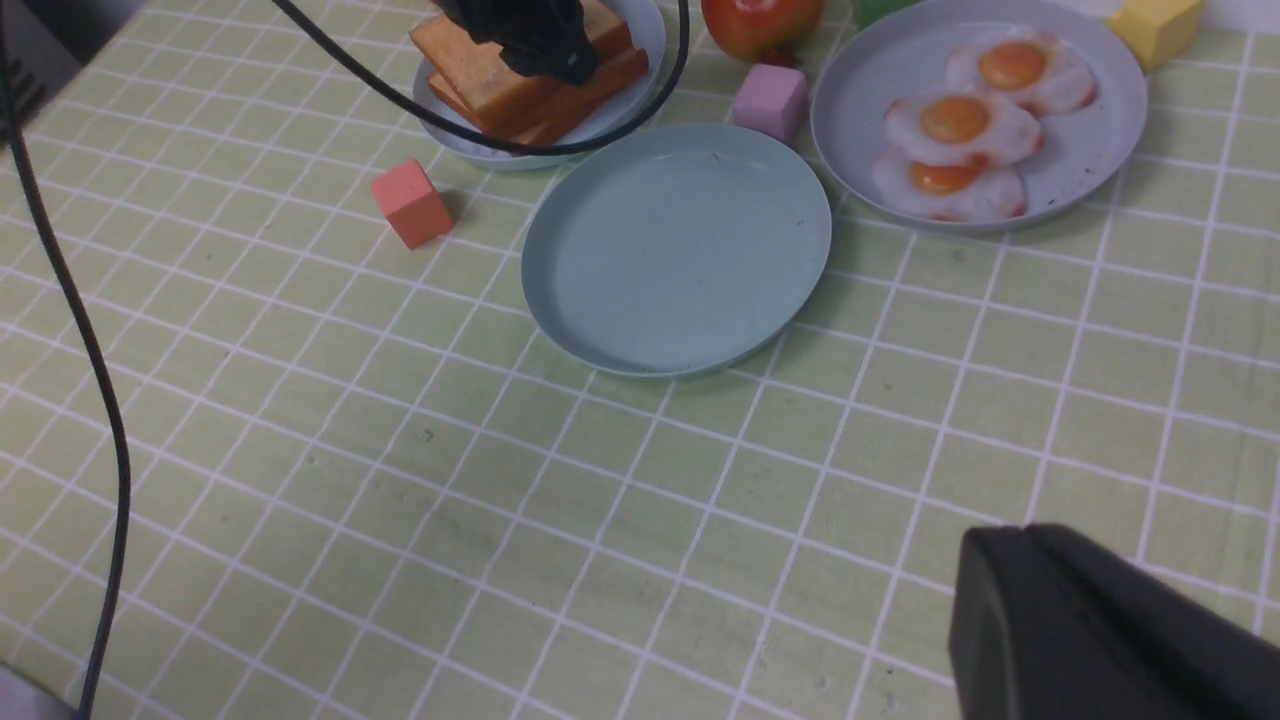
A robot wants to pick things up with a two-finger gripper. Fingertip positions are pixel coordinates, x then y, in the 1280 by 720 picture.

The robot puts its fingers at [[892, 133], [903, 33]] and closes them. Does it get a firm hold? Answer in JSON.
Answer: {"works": false, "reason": "finger_hits_object"}

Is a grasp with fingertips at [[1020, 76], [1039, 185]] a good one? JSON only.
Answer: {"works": false, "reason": "slips"}

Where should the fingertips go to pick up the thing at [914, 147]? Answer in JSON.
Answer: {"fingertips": [[898, 172], [1013, 95]]}

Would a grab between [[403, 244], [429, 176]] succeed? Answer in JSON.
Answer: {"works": false, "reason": "blocked"}

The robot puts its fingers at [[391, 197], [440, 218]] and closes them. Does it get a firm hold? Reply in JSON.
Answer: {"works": false, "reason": "finger_hits_object"}

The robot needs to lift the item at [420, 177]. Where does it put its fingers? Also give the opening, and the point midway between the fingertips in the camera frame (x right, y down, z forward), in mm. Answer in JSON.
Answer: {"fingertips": [[381, 233], [456, 193]], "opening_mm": 56, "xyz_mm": [-160, -109, 606]}

